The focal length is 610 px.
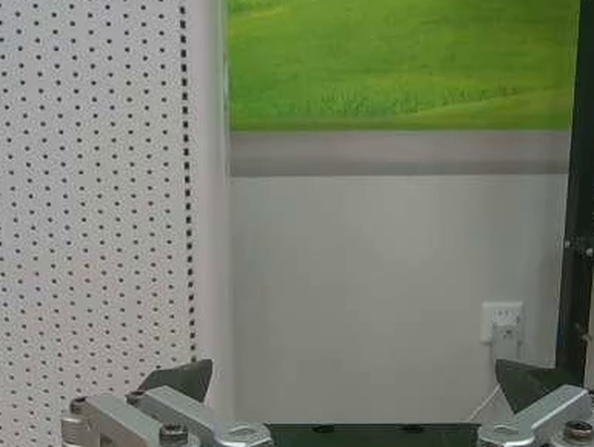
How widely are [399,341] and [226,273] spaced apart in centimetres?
60.5

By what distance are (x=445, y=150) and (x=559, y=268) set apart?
339 mm

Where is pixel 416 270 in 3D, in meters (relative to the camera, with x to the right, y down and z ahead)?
(0.236, 0.092, 1.189)

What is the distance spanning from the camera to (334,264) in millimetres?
1184

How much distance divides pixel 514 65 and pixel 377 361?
633mm

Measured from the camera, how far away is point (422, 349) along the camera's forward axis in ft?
3.990

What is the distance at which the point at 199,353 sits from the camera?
66.2cm

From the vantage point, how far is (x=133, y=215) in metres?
0.625

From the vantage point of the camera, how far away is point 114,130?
2.004ft

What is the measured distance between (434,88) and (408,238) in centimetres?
28.8

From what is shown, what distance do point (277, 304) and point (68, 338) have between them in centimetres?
58.8

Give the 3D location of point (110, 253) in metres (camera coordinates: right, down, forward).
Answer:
(-0.191, 0.031, 0.631)

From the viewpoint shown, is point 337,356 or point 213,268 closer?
point 213,268

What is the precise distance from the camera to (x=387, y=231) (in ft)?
3.856

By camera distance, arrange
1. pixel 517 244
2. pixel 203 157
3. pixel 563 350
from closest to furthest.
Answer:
pixel 203 157
pixel 563 350
pixel 517 244

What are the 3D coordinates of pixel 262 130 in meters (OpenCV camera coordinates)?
(-0.063, -0.174, 1.137)

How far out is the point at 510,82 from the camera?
1132mm

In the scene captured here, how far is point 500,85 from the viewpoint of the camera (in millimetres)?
1133

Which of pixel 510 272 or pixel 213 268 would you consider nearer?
pixel 213 268

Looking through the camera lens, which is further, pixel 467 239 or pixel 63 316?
pixel 467 239

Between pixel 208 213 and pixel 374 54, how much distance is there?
2.003ft

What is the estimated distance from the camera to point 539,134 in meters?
1.149

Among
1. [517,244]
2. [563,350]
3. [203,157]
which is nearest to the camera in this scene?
[203,157]
